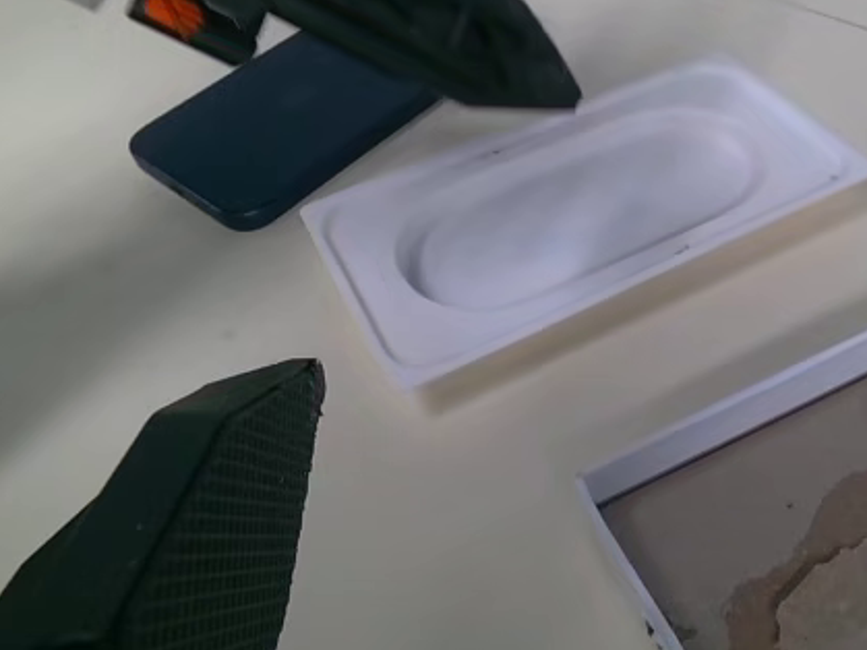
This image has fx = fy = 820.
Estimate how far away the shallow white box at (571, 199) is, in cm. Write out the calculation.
True size ≈ 16.0 cm
Endpoints: (350, 302), (784, 101)
Apparent size = sqrt((784 - 350)^2 + (302 - 101)^2) = 478 px
Distance = focal length * true size / apparent size = 820 * 16.0 / 478 = 27.4 cm
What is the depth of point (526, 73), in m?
0.250
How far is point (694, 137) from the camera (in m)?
0.272
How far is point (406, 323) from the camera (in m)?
0.240
